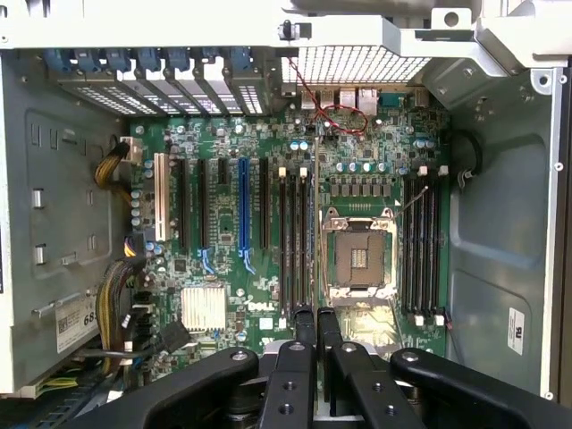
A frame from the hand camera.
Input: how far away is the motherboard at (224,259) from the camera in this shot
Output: 14.1 inches.
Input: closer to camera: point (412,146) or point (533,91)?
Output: Point (533,91).
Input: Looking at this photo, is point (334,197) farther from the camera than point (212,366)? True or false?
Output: True.
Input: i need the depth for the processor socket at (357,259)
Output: 14.0 inches.
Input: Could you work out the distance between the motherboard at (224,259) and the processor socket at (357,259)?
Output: 5.3 inches.
